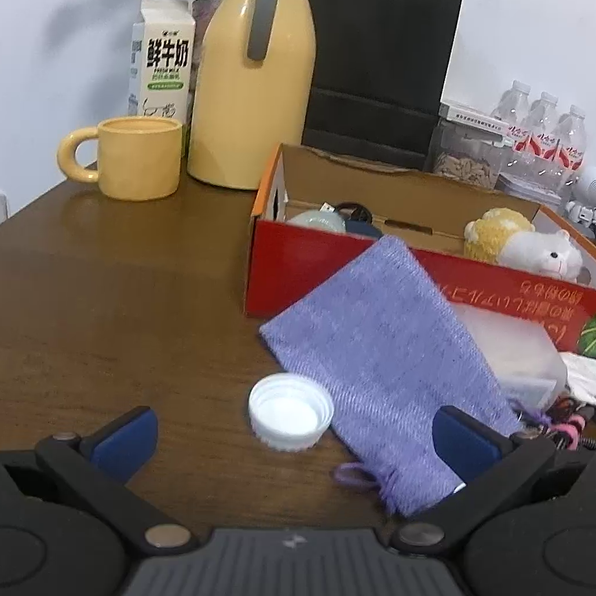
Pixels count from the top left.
Looking at the box at (592, 320) and the yellow mug, the one further back is the yellow mug.
In reality, the white cap at (290, 408) is 40 mm wide.
A straight line from the white cap at (290, 408) to the box at (592, 320) would be 246 mm long.
